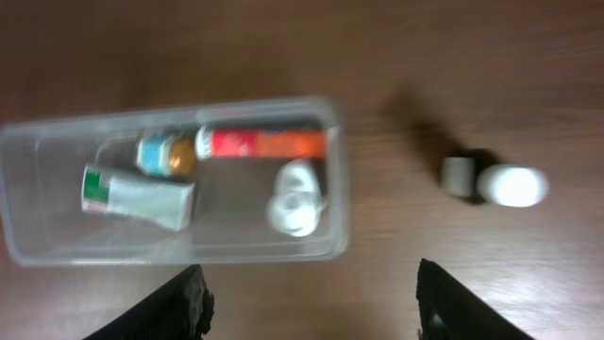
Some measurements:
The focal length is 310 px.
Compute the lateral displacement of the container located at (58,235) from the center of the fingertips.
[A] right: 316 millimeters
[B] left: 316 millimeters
[B]
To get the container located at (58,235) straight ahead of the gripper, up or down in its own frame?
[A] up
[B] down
[B]
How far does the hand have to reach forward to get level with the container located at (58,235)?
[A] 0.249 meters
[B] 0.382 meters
[A]
